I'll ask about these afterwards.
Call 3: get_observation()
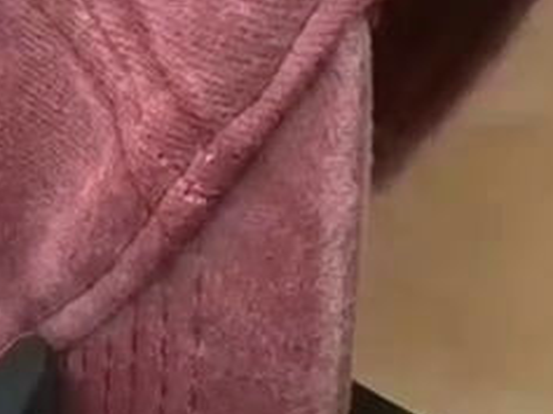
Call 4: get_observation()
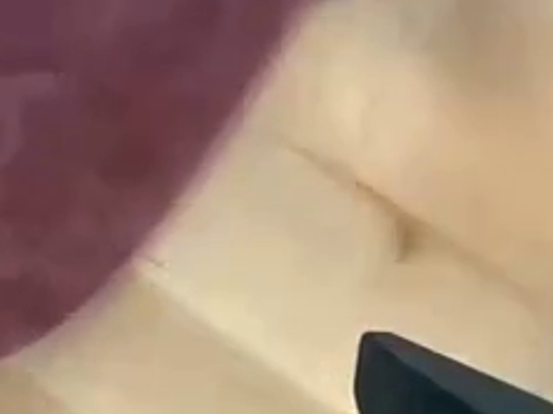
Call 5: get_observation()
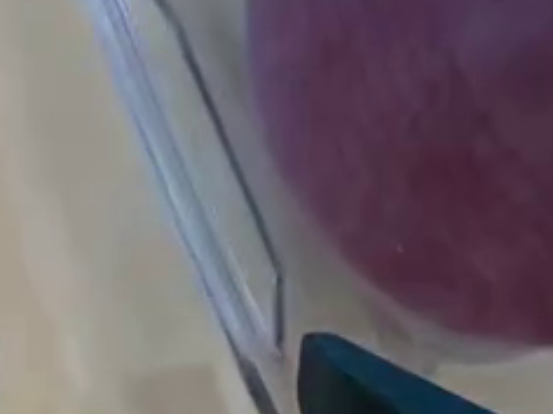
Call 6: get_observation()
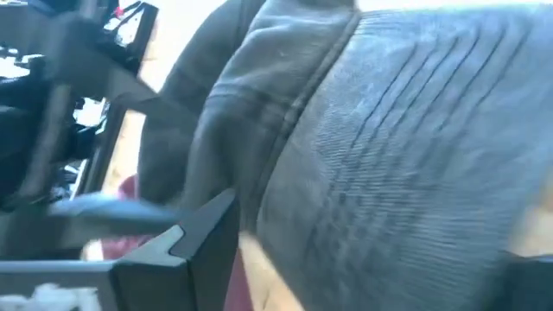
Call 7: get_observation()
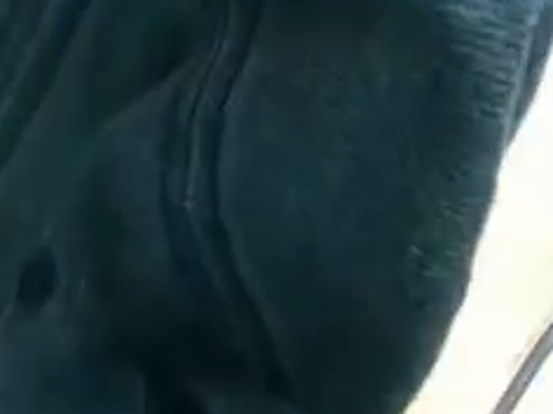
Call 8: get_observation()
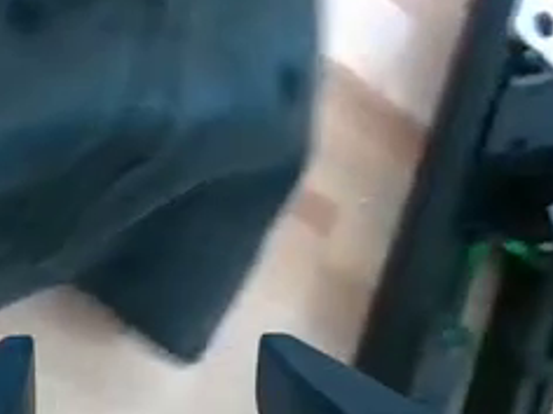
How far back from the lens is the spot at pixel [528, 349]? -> 28.6 centimeters, roughly.
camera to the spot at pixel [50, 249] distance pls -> Close to 16.8 centimeters.
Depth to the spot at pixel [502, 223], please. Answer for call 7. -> Roughly 20.0 centimeters.
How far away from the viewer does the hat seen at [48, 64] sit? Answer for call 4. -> It's roughly 15.9 centimeters from the lens.
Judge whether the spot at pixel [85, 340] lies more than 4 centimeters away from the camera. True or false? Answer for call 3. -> true
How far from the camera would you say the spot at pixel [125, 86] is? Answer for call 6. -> The camera is 12.9 centimeters from the spot at pixel [125, 86].
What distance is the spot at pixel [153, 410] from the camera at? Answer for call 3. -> I'd estimate 8.9 centimeters.
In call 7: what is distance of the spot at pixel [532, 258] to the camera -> Roughly 20.0 centimeters.
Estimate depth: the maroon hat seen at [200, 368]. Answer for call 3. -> Around 8.6 centimeters.
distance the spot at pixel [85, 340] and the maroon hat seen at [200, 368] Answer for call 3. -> About 1.9 centimeters.
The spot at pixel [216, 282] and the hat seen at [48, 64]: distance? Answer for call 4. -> My estimate is 6.4 centimeters.
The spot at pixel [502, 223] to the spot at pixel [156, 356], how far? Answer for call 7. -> ~12.5 centimeters
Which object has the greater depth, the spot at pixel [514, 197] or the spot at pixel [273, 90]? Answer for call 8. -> That's the spot at pixel [514, 197].
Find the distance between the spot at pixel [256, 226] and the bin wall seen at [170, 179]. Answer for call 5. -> Around 2.8 centimeters.
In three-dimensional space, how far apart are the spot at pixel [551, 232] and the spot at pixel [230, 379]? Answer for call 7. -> About 12.9 centimeters.
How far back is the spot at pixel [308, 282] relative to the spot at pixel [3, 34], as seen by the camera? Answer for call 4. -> The spot at pixel [308, 282] is 2.4 centimeters farther back.
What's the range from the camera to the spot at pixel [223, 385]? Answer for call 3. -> About 8.4 centimeters.
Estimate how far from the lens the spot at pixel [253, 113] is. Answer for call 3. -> The depth is 8.0 centimeters.
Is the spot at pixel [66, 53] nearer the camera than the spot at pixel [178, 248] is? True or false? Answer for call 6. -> false
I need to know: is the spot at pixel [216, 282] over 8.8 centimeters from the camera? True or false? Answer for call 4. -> true
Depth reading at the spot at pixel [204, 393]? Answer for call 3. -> About 8.6 centimeters.
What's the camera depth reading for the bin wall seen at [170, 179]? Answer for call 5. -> 22.1 centimeters.
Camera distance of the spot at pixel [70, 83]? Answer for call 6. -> Estimated at 12.7 centimeters.
